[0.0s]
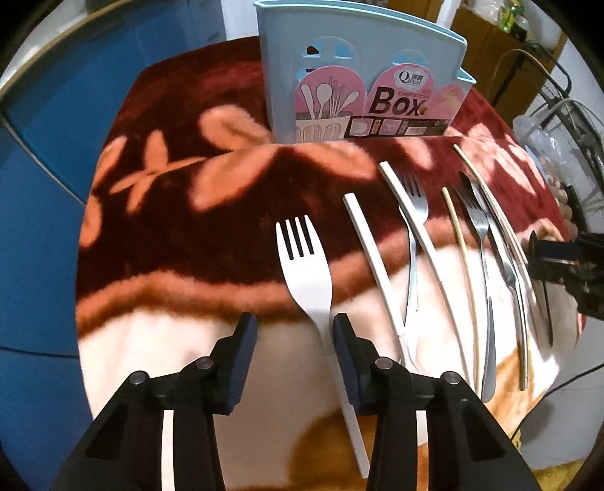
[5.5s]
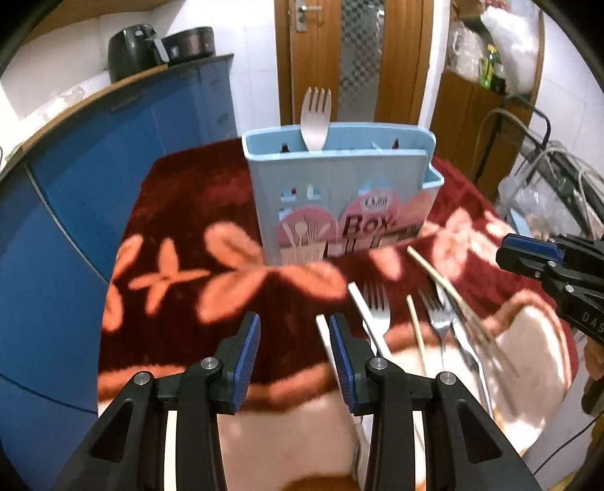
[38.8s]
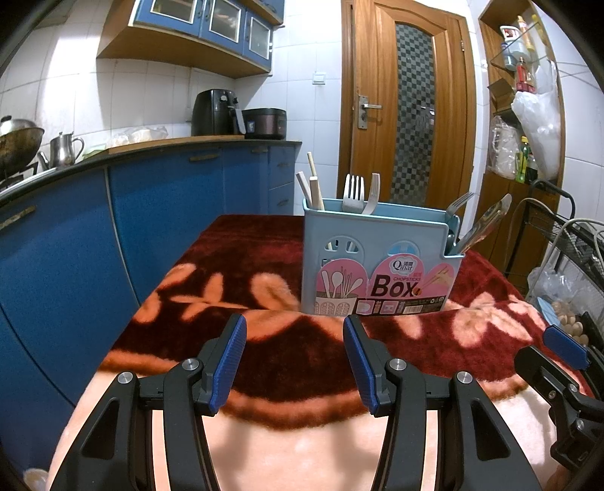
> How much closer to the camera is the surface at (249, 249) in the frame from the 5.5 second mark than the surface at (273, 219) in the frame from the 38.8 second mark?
26.0 cm
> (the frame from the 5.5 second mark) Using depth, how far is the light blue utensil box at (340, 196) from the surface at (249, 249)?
12.2 cm
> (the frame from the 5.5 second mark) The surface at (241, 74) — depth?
103.4 cm
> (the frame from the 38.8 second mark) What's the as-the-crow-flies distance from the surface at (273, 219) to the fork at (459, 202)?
37.8 cm
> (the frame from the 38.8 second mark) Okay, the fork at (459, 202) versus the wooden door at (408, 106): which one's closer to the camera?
the fork
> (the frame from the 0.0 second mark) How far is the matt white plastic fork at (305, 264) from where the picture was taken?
13.4 cm
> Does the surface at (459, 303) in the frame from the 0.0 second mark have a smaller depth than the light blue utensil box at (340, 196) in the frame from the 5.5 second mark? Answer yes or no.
yes
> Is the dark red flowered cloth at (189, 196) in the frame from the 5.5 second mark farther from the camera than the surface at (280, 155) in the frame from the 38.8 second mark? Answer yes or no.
no
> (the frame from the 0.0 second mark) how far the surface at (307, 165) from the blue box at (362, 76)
7.8 cm
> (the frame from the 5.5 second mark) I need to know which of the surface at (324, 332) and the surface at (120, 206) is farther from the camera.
the surface at (120, 206)
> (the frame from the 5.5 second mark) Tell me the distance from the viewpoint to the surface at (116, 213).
51.2 cm
